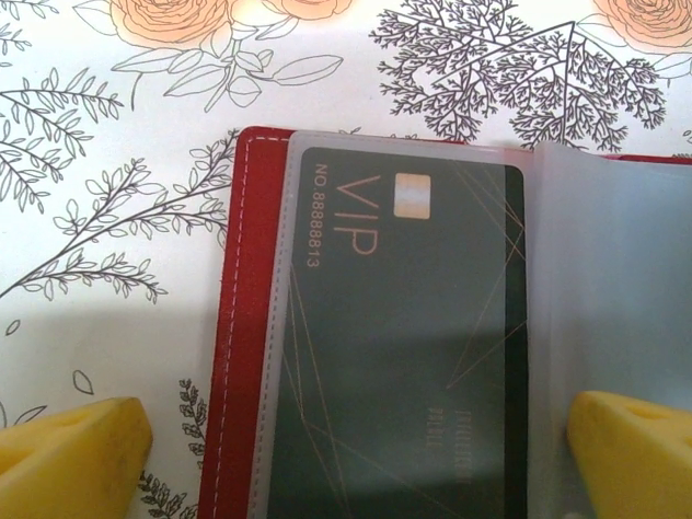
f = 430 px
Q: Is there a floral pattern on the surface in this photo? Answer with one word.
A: Yes
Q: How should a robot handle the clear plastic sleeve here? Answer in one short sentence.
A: Move it gently, since the thin plastic could crease or tear.
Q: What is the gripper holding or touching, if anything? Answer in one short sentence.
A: The gripper's yellow fingers are open and not gripping anything, though the right one may be touching the plastic sleeve.
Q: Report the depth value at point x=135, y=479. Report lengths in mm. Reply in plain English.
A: The distance from the camera to point x=135, y=479 comes out to 90 millimeters.
